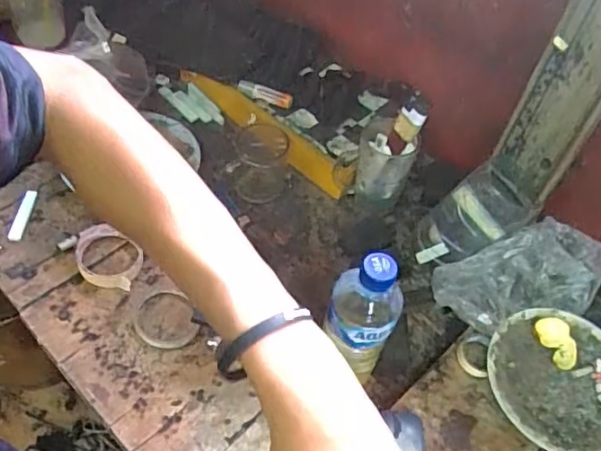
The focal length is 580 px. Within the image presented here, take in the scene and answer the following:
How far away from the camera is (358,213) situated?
835 millimetres

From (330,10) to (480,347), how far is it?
512 millimetres

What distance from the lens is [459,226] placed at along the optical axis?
0.721 metres

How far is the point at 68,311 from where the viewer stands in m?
0.682

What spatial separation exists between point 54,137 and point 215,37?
2.474ft

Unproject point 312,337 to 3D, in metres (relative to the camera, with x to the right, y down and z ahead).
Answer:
(0.006, 0.062, 0.319)

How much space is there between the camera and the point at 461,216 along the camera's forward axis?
715mm

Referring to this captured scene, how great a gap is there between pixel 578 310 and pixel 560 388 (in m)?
0.116

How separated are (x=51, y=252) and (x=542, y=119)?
608 millimetres

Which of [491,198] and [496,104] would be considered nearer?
[491,198]

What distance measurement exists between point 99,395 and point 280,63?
25.61 inches

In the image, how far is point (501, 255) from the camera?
0.689 metres

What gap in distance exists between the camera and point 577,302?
0.742 m

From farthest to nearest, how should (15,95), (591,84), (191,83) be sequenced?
(191,83), (591,84), (15,95)

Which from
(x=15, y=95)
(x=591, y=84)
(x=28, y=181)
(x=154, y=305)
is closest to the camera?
(x=15, y=95)

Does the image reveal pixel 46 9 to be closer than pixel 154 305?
No

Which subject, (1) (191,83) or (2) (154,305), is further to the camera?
(1) (191,83)

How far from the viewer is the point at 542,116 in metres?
0.676

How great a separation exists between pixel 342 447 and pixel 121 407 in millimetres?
405

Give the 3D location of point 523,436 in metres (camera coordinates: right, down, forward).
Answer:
(0.237, 0.227, 0.631)

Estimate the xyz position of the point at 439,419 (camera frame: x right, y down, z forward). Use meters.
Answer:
(0.152, 0.214, 0.641)

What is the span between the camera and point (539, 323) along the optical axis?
703 mm

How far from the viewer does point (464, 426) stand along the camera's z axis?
0.641m
